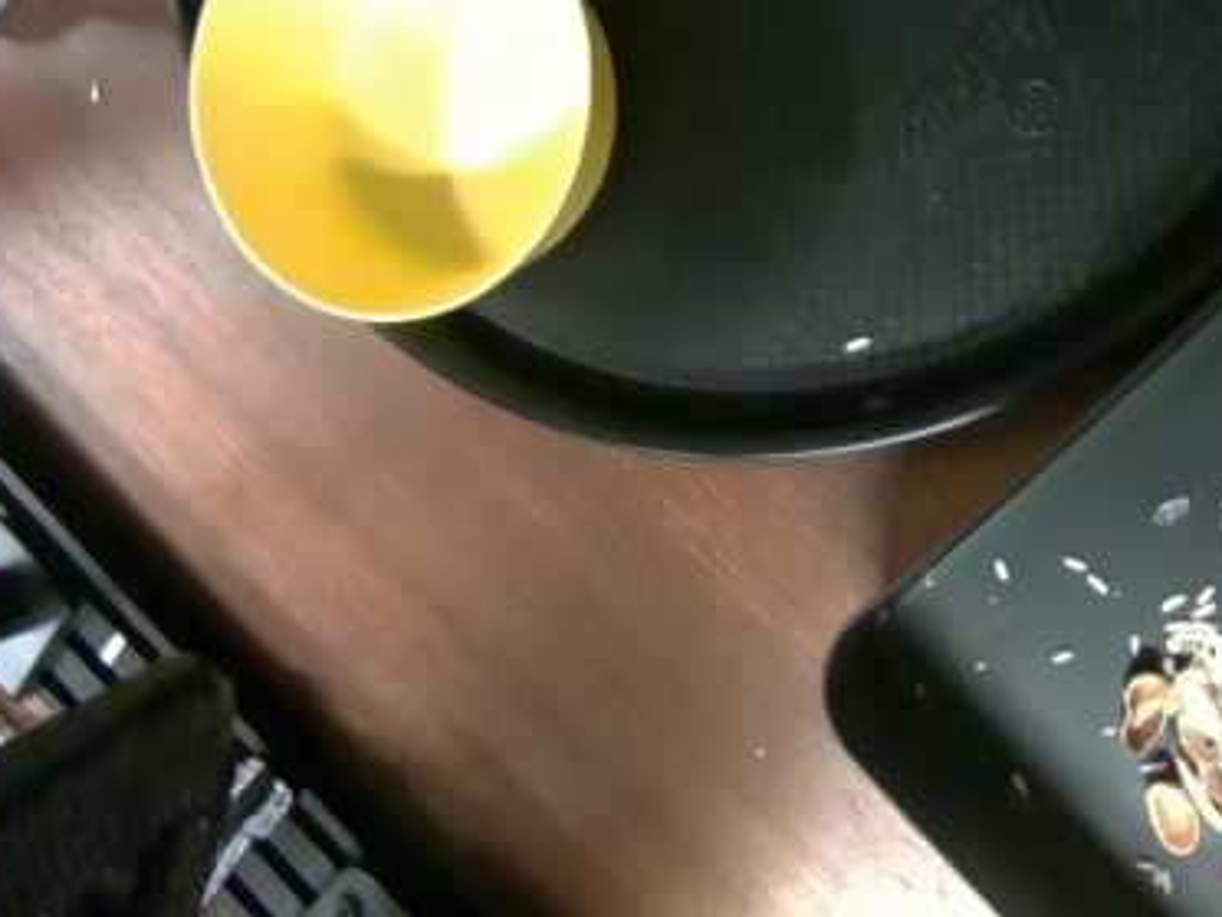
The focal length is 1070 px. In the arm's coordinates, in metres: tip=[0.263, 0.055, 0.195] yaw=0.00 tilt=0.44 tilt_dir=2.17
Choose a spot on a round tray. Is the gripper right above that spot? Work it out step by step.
Round tray: pixel (973, 142)
Where the gripper would land: (922, 420)
Offset right in the image ≈ 0.010 m
Offset up in the image ≈ 0.072 m
Image right, in the arm's axes = (cos(yaw), sin(yaw)) = (cos(0.00), sin(0.00)) = (1.000, 0.000)
Image up, in the arm's axes = (-sin(yaw), cos(yaw)) = (0.000, 1.000)
Move = offset right * image right + offset up * image up = 0.010 * (1.000, 0.000) + 0.072 * (0.000, 1.000) = (0.010, 0.072) m
Goal = tip + move = (0.263, 0.055) + (0.010, 0.072) = (0.273, 0.127) m
Distance to move = sqrt(0.010^2 + 0.072^2) = 0.073 m
Lined up (within 0.02 m)? 0.073 >= 0.02, so no
